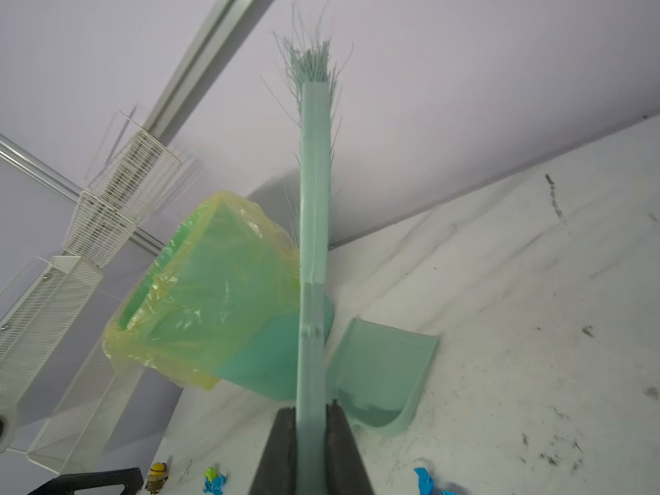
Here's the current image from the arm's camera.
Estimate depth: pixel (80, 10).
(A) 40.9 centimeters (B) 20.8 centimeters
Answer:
(A)
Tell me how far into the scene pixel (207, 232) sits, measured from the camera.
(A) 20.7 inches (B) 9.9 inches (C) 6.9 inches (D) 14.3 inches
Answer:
(D)
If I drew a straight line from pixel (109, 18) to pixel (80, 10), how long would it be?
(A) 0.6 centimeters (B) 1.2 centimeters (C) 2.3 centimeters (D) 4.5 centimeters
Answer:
(D)
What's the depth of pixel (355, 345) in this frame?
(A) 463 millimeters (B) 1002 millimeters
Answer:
(A)
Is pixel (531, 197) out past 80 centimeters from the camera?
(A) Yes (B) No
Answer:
(B)
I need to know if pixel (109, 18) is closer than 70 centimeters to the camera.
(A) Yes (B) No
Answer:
(A)
